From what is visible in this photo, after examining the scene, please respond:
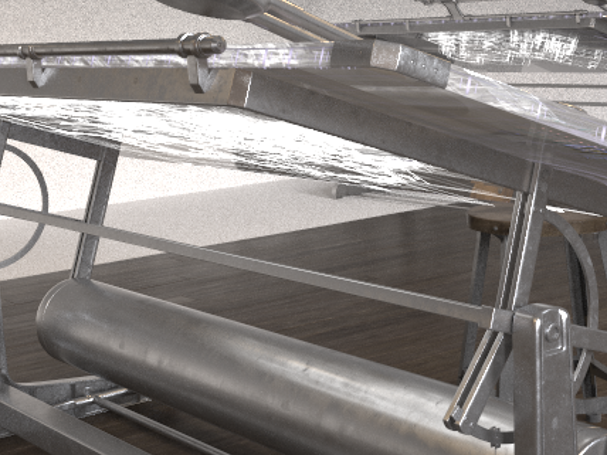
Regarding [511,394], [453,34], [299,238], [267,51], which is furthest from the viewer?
[453,34]

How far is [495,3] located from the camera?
27.6 feet

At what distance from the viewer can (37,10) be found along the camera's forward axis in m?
6.43

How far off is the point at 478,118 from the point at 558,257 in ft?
11.7

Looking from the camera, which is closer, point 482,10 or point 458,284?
point 458,284

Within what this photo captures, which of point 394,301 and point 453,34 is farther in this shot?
point 453,34

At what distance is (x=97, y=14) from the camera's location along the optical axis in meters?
6.63

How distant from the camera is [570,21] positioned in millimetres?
5262

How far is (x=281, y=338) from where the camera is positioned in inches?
90.6

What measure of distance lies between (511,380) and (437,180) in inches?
24.2

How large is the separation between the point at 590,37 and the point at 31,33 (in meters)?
2.83

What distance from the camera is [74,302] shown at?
2.80m

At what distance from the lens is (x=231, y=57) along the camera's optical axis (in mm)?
1281

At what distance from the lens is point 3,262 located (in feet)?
9.41

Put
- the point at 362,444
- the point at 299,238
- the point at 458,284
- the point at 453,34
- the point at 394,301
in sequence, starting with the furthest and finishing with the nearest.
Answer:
the point at 453,34, the point at 299,238, the point at 458,284, the point at 362,444, the point at 394,301

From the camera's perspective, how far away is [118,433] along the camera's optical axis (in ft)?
9.75

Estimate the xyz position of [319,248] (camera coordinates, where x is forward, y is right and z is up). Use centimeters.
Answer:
(517, 7, -8)

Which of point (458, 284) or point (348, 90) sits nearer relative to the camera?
point (348, 90)

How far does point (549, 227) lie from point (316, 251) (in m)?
2.68

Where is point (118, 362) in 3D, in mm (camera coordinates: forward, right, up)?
(2598, -377, -272)

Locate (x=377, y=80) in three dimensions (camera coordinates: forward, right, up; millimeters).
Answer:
(1164, 69, 138)

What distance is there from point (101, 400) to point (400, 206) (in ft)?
11.1

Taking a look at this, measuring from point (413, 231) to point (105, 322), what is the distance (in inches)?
116
